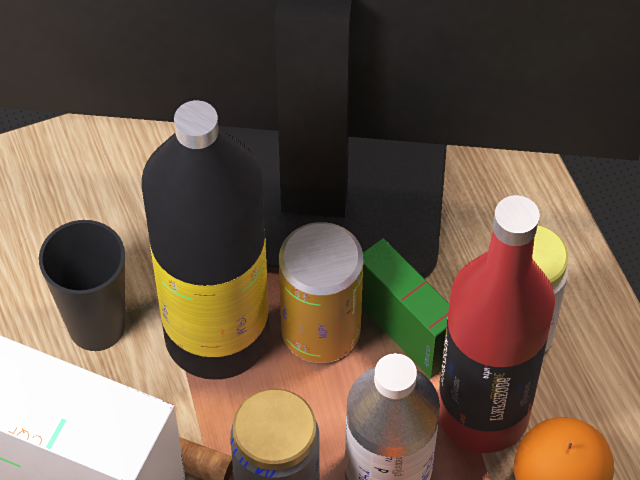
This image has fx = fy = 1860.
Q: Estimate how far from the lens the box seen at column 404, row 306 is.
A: approx. 1.48m
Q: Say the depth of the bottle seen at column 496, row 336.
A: approx. 1.33m
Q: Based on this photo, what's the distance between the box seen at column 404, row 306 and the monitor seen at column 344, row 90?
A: approx. 0.18m
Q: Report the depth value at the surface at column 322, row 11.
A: approx. 1.37m
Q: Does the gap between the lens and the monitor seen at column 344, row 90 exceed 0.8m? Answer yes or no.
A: yes
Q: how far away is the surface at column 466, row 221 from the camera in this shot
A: approx. 1.61m
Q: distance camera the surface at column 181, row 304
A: approx. 1.43m
